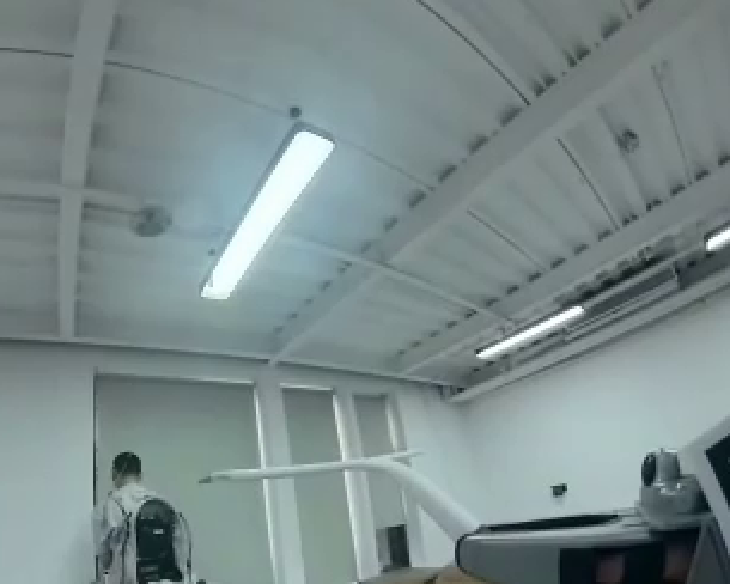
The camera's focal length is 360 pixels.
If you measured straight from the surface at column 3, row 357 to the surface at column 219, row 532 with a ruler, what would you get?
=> 2.26 m
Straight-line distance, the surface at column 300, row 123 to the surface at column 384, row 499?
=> 3.59 m
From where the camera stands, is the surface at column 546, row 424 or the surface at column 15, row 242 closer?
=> the surface at column 15, row 242
